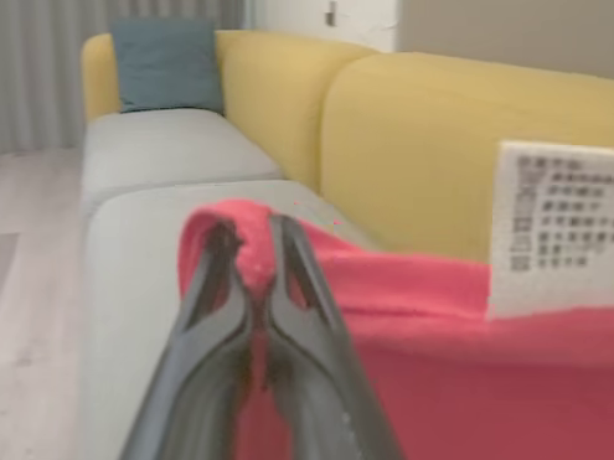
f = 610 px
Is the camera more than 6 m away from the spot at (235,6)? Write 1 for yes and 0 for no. 0
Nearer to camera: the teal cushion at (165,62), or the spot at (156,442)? the spot at (156,442)
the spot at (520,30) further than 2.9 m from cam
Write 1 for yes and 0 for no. 0
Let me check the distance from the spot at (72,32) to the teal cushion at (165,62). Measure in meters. roughly 1.06 m
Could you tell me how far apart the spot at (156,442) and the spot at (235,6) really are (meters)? roughly 3.67 m
